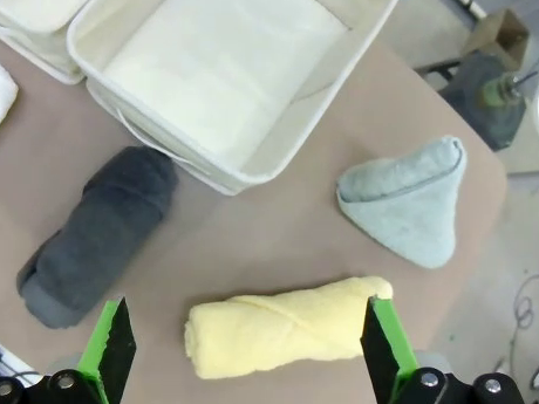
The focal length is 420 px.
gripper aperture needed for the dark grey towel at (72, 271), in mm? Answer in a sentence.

The real width of the dark grey towel at (72, 271) is roughly 72 millimeters.

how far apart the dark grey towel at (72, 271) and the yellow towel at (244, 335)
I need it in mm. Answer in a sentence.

The distance from the dark grey towel at (72, 271) to the yellow towel at (244, 335) is 178 millimeters.

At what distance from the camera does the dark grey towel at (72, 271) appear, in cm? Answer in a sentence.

The dark grey towel at (72, 271) is at a depth of 37.4 centimeters.

